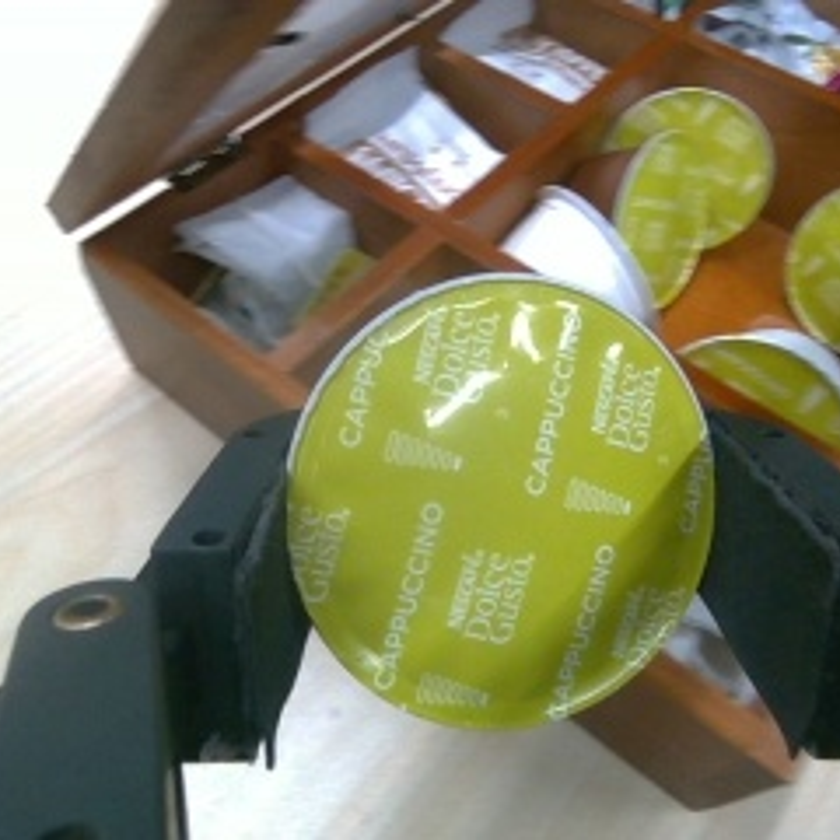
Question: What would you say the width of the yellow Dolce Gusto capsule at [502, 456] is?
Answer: approx. 49 mm

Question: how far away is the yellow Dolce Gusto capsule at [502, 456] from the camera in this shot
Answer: approx. 84 mm

